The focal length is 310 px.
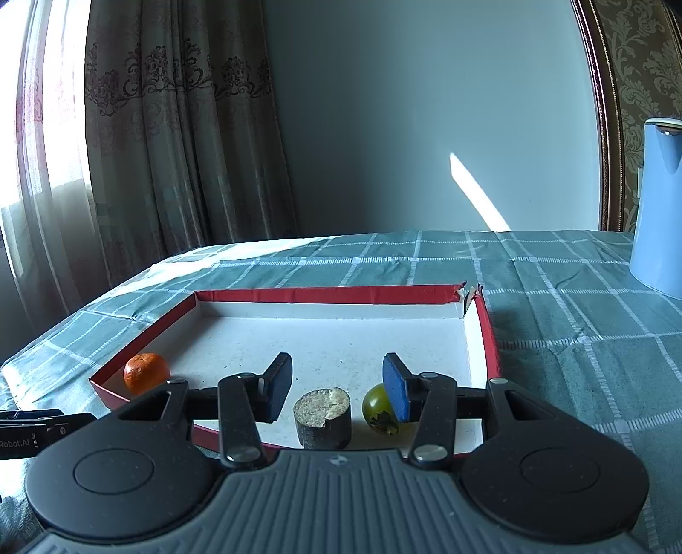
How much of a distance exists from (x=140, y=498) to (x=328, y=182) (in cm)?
129.2

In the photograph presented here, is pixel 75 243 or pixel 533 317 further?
pixel 75 243

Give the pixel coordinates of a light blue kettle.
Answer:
(658, 205)

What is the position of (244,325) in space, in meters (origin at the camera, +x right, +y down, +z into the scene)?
(-0.102, 0.046, 0.340)

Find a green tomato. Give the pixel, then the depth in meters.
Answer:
(378, 405), 0.164 meters

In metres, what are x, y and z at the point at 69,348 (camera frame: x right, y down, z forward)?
(-0.389, 0.094, 0.335)

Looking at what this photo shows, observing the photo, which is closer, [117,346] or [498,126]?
[117,346]

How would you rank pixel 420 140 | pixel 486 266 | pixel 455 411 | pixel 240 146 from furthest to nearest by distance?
pixel 240 146
pixel 420 140
pixel 486 266
pixel 455 411

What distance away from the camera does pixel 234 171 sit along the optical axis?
1.152 metres

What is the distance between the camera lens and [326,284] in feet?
1.394

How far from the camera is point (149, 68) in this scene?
2.282 feet

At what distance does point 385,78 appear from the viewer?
0.961 meters

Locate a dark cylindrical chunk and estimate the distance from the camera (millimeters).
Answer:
(322, 420), 168 millimeters

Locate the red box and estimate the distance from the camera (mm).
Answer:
(298, 295), 335 mm

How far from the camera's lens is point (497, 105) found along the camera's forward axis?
0.799 metres

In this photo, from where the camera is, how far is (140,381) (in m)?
0.222

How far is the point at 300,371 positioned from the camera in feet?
0.847

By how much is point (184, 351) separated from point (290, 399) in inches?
5.86

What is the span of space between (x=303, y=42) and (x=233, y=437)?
143.4cm

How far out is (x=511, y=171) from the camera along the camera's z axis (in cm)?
86.3

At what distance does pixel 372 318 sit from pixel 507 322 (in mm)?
135
